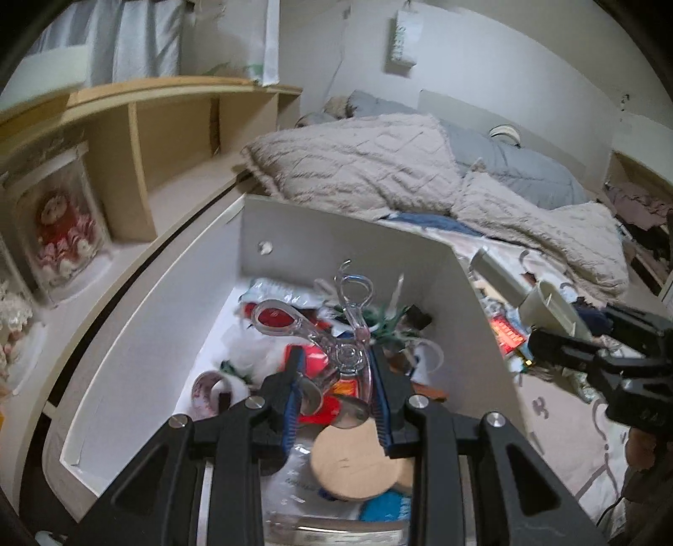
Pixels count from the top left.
Input: What's the distance from my viewpoint to the spot at (128, 216) in mm? Format: JSON
Output: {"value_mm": 328}
Input: Which is farther out, the spot at (146, 341) or the spot at (380, 366)? Format: JSON
Output: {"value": "spot at (146, 341)"}
Input: Which has the lower depth value, the spot at (382, 328) or the spot at (401, 437)? Format: JSON
Output: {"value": "spot at (401, 437)"}
Input: Measured from the camera, is the spot at (287, 287) farther than the spot at (166, 335)? Format: JSON
Output: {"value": true}
Input: Estimate the true distance between the spot at (166, 335) and the spot at (380, 366). Measure in mm. Format: JSON
Output: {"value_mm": 163}
